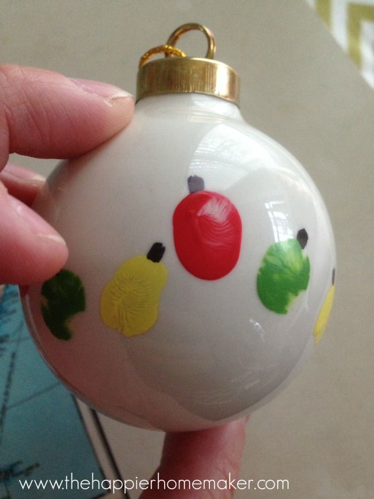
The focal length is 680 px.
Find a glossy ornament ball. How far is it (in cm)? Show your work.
Position in the image: (184, 267)
Edge pixels: (143, 424), (224, 101)
Size in the image = √((224 - 143)² + (424 - 101)²) = 333 px
Real size ≈ 7.1 cm
Distance from the camera = focal length · real size / size in the image = 680 · 7.1 / 333 = 14.5 cm
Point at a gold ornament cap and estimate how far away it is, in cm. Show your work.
Position in the image: (186, 70)
Edge pixels: (139, 66), (238, 75)
Size in the image = √((238 - 139)² + (75 - 66)²) = 99 px
Real size ≈ 2.4 cm
Distance from the camera = focal length · real size / size in the image = 680 · 2.4 / 99 = 16.5 cm
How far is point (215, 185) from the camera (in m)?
0.143
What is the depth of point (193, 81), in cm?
16.2
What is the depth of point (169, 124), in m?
0.153
